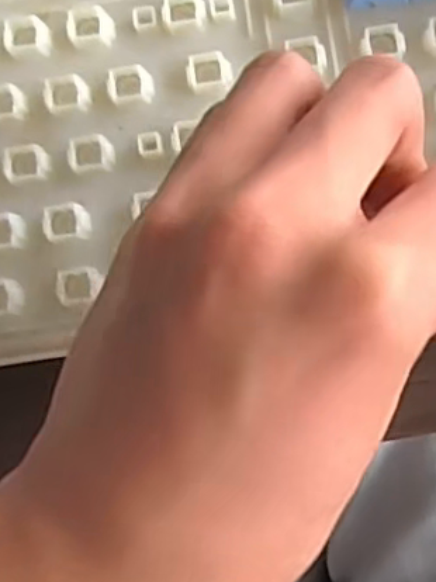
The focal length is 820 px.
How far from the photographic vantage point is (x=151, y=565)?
154 mm

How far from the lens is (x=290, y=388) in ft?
0.475

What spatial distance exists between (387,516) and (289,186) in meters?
0.230

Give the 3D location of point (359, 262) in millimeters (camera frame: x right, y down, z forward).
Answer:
(25, -5, 142)

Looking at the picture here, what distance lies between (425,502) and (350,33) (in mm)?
194

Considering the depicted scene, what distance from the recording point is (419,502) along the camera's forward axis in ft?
1.098

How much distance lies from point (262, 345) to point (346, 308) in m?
0.016

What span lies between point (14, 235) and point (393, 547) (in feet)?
0.665

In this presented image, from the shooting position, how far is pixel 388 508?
34.1cm

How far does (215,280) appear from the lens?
14.7 cm

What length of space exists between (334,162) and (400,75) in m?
0.030

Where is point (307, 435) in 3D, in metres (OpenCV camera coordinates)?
(0.016, 0.026, 0.148)

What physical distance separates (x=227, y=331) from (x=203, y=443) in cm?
2.1

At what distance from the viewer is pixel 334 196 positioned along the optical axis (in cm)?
15.6

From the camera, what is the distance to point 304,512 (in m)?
0.155

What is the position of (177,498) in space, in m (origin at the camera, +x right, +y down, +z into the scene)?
(-0.007, 0.038, 0.151)

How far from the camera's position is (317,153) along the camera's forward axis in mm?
156

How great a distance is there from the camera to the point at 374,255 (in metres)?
0.143
